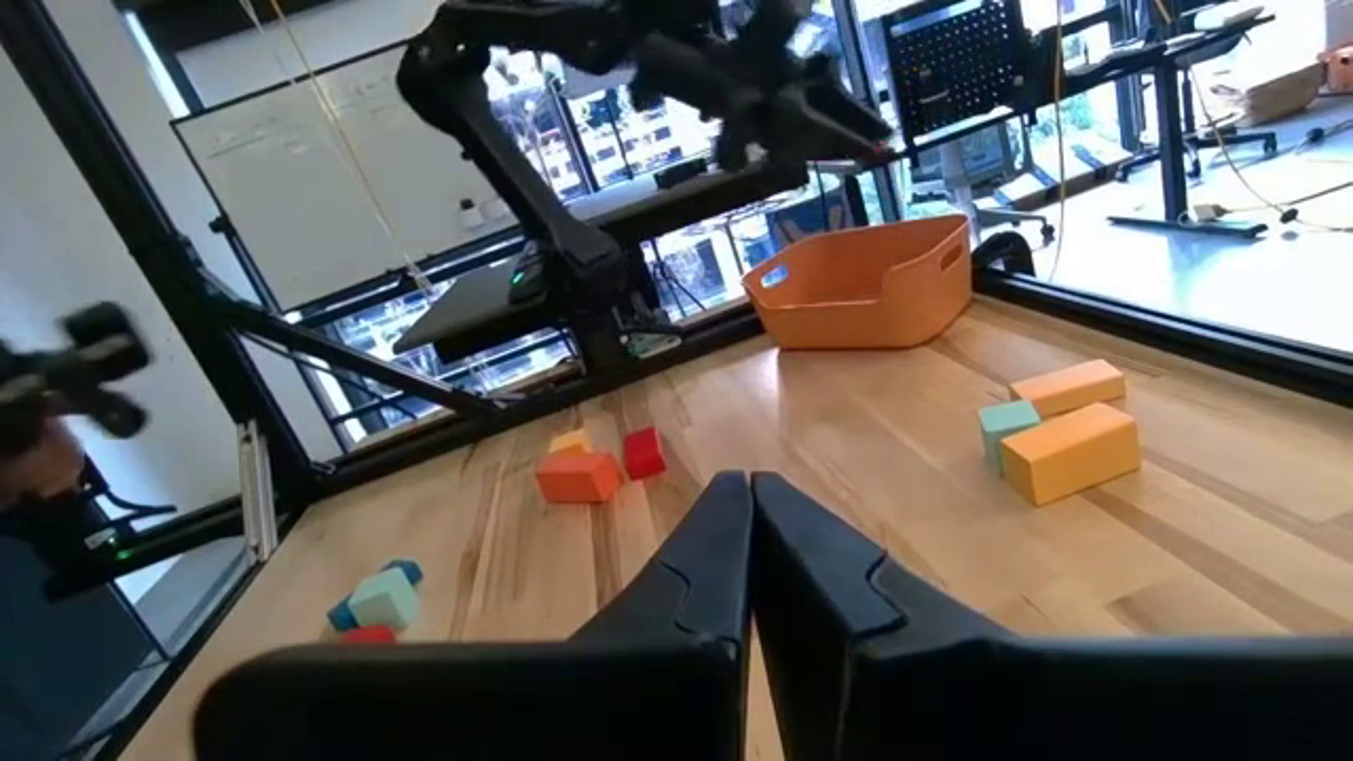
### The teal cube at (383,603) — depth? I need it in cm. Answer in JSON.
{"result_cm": 44.4}

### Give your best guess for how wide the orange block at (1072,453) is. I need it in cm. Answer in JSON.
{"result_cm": 3.7}

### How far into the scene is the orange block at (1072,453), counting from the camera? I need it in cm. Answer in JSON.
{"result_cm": 35.2}

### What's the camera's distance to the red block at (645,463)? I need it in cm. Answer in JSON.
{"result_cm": 54.0}

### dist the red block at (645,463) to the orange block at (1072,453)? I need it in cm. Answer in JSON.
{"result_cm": 29.9}

